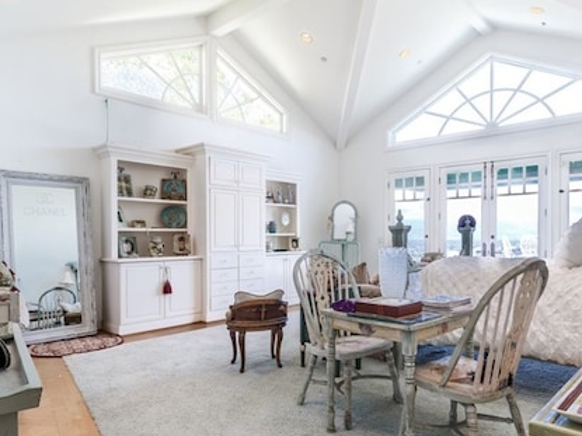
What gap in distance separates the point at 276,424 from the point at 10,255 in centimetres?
356

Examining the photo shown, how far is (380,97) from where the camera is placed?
22.7ft

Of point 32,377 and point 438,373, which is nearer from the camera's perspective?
point 32,377

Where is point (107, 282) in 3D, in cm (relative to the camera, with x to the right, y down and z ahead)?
(-211, 77, 520)

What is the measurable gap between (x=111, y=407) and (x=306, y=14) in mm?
4941

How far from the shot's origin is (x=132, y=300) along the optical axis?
505 centimetres

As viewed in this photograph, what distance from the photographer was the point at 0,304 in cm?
326

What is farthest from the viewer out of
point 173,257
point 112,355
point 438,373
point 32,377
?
point 173,257

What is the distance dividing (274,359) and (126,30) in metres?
4.37

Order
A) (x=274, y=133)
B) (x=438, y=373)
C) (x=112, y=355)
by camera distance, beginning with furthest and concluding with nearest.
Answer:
1. (x=274, y=133)
2. (x=112, y=355)
3. (x=438, y=373)

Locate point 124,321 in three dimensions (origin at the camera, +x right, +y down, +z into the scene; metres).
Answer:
(-1.85, 1.18, 4.96)

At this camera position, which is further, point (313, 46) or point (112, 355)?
point (313, 46)

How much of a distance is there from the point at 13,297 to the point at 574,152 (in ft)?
20.2

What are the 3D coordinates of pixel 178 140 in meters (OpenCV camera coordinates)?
(-1.46, -1.01, 5.98)

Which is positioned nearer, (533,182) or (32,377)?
(32,377)

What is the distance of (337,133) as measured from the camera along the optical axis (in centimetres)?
763

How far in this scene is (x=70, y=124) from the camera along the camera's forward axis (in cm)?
518

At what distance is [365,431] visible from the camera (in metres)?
2.31

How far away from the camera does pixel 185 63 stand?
20.3ft

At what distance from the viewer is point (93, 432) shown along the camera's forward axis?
251cm

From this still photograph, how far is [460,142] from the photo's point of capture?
6.33 m

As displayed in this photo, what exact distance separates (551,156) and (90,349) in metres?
5.91

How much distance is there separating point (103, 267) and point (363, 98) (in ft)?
14.6
